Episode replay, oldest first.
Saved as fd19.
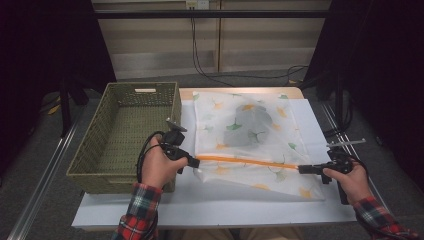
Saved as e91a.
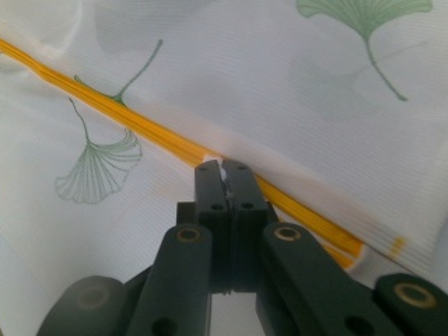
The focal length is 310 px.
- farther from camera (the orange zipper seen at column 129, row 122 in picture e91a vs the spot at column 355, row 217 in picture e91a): the orange zipper seen at column 129, row 122 in picture e91a
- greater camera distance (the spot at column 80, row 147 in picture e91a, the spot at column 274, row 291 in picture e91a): the spot at column 80, row 147 in picture e91a
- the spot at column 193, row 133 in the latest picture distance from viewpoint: 15.5 centimeters
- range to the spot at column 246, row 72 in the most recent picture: 14.1 centimeters
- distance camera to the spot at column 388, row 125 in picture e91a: 10.4 centimeters
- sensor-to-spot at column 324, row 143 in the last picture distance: 11.5 centimeters
